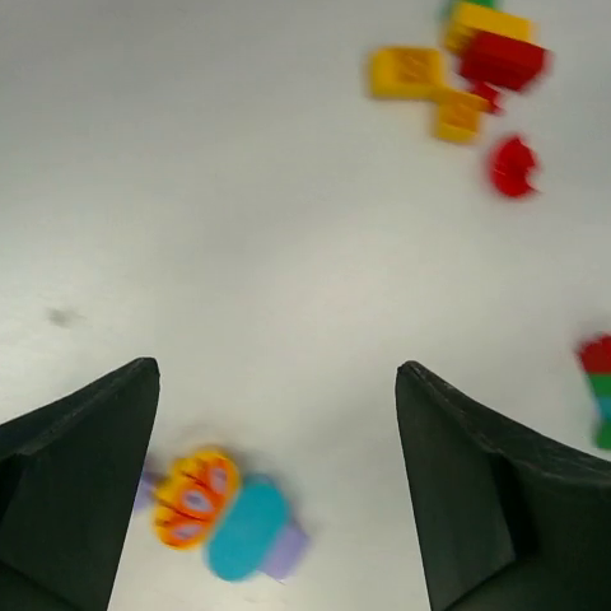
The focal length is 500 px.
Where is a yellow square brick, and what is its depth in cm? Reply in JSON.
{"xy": [405, 73], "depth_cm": 37.0}
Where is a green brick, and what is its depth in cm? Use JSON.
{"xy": [606, 385], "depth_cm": 37.8}
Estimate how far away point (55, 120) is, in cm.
33.9
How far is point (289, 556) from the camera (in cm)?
31.2
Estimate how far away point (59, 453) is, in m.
0.09
